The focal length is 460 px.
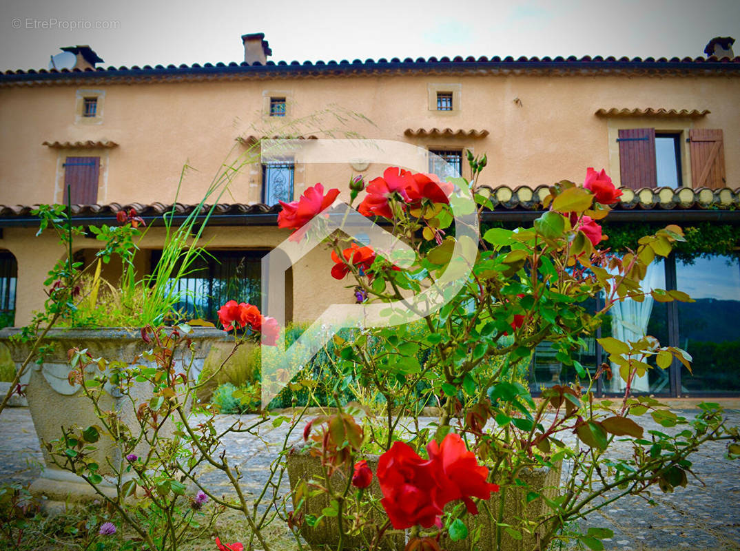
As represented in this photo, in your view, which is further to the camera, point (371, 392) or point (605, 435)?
point (371, 392)

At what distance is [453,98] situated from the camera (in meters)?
9.62

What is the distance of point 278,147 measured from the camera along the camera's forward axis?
8.13 feet

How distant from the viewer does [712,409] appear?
3.37 ft

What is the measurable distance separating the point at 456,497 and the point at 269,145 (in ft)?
7.78

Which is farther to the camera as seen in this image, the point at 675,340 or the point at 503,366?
the point at 675,340

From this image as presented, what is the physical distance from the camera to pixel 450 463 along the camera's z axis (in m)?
0.58

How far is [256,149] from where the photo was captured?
9477mm

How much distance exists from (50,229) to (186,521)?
7095 mm

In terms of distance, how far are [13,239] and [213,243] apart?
11.3ft

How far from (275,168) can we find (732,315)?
28.0 ft

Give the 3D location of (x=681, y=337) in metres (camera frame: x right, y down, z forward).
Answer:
(4.72, 0.94, 6.93)

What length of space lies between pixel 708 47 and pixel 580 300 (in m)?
12.7

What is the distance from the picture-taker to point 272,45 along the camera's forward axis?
10.7 m

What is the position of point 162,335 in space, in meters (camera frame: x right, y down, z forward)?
(-0.66, 0.19, 1.44)

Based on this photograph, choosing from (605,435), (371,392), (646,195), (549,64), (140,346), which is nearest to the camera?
(605,435)

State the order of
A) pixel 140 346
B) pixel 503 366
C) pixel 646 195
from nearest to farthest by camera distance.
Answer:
pixel 503 366, pixel 140 346, pixel 646 195

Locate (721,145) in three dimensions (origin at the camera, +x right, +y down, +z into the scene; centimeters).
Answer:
(680, -252, 884)

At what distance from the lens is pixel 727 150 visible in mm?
8992

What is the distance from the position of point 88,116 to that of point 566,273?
11.7 metres

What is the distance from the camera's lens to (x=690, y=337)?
22.8 ft

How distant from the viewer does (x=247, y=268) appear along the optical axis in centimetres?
888

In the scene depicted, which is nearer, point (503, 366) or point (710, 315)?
point (503, 366)
